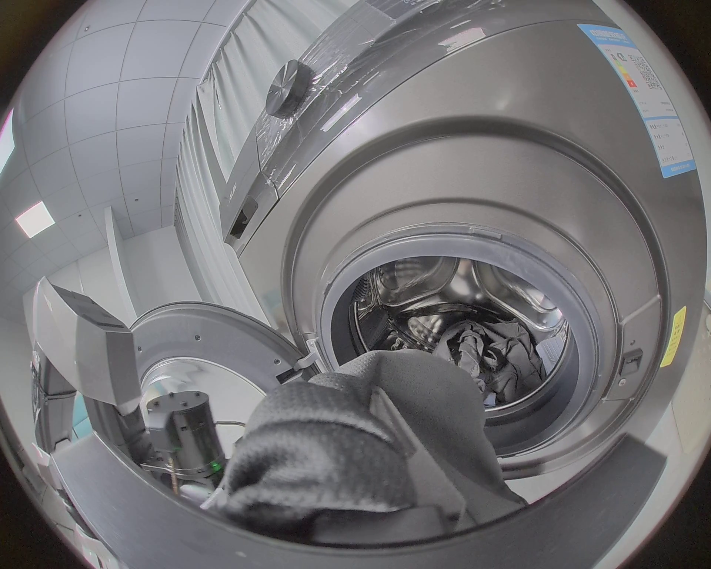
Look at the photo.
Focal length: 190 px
| point (523, 194) depth value (metres) | 0.088 |
| point (514, 158) range from camera (metres) | 0.081 |
| point (398, 309) z-depth (metres) | 0.535 |
| point (240, 348) distance from viewpoint (metres) | 0.254 |
| point (481, 216) depth estimate (metres) | 0.110 |
| point (307, 308) distance to camera (metres) | 0.270 |
| distance camera to point (201, 385) (metres) | 0.235 |
| point (523, 194)–point (201, 385) distance (metres) | 0.441 |
